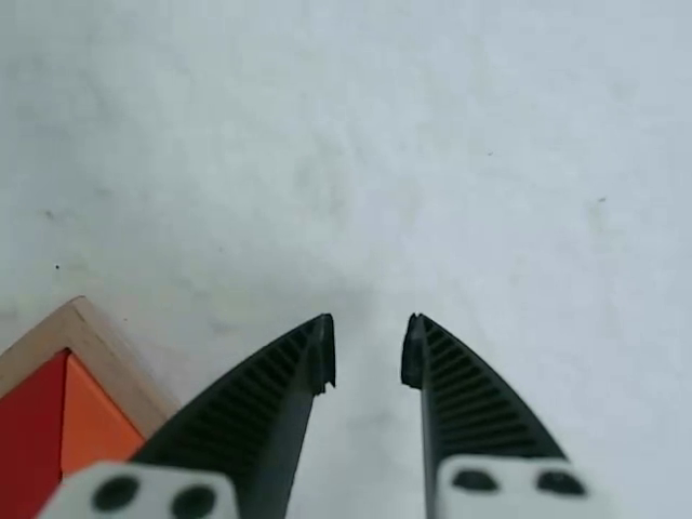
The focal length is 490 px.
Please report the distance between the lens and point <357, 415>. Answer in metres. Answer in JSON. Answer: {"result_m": 0.15}
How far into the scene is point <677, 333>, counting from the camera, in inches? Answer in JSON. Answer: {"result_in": 6}
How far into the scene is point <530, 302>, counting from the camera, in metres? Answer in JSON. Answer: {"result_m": 0.14}
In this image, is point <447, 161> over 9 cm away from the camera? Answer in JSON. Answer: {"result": true}
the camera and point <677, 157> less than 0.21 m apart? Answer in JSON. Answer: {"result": true}
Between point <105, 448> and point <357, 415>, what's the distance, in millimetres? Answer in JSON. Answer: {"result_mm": 73}
